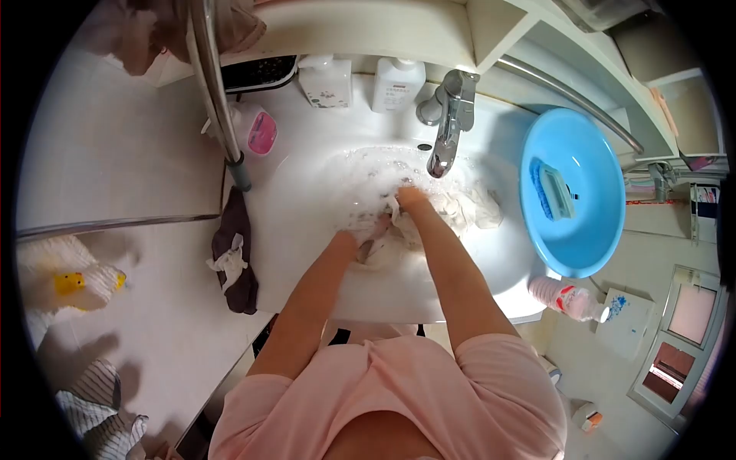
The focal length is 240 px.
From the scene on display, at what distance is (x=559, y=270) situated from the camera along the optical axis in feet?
1.14

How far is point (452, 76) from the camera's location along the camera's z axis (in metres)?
0.25

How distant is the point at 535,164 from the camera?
42.7 centimetres

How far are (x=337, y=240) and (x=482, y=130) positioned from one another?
0.39 metres

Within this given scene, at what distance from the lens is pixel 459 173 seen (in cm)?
48.7

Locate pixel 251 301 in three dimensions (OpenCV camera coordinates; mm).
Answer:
(-251, 137, 415)

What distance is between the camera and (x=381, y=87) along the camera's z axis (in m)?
0.30

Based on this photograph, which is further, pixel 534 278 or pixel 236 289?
pixel 534 278

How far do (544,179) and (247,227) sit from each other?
630mm

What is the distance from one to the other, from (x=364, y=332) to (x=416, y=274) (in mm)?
214

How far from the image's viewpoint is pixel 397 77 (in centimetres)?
27.3

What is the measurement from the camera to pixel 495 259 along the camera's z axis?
54.3 centimetres

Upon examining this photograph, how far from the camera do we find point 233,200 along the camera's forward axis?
1.287 ft

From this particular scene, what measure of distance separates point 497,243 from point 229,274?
0.61 m

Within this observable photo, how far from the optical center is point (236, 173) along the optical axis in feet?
1.05

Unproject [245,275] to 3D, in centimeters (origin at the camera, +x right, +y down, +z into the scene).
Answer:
(-25.3, 8.2, 40.4)

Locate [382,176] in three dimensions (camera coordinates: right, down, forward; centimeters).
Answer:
(1.4, -12.0, 48.8)

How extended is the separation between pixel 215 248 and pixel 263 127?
0.26m

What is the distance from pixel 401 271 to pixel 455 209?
0.19 m

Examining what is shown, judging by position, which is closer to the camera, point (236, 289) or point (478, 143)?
point (236, 289)
